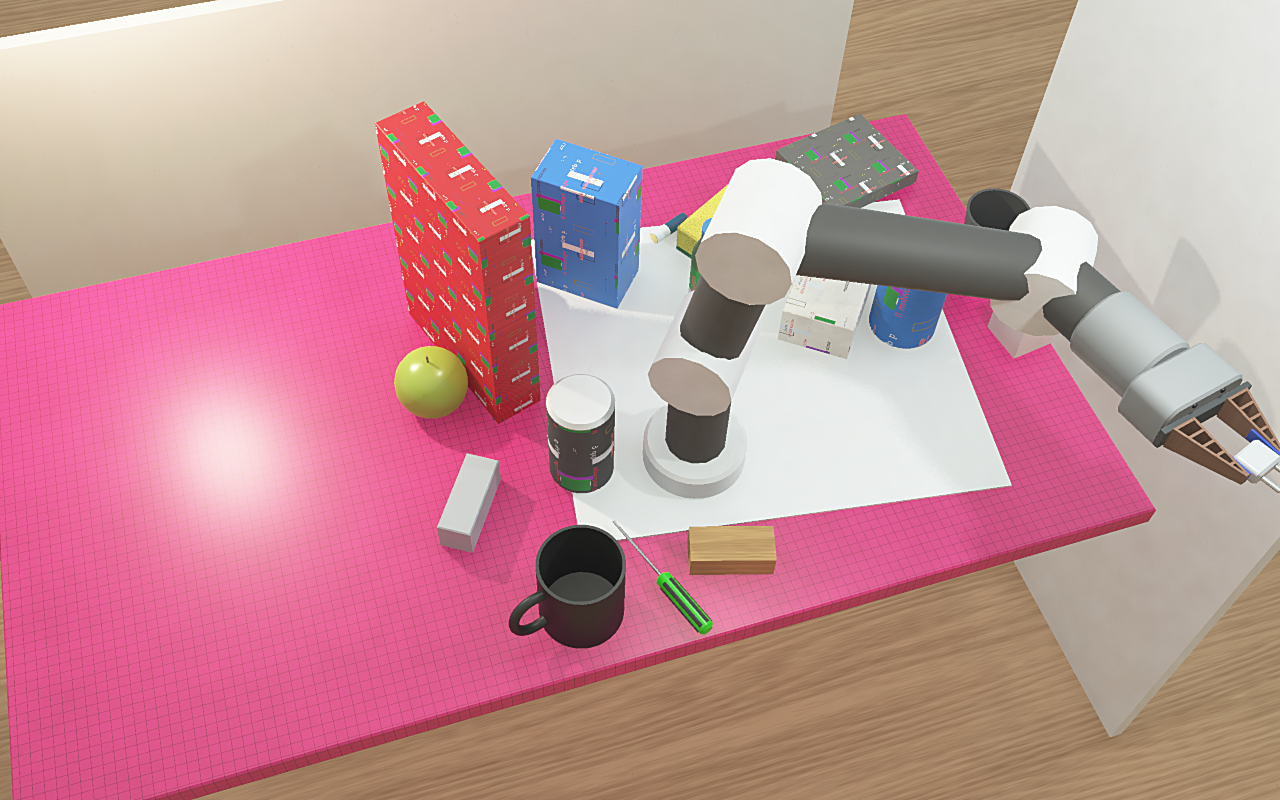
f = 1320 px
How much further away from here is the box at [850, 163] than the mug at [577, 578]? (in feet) 1.0
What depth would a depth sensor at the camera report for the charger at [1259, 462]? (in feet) 3.5
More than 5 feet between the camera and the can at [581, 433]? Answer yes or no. No
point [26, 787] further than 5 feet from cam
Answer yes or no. No
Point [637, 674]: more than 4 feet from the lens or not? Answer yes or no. Yes
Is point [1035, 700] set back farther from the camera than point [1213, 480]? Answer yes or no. Yes
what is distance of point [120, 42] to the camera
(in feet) 4.9
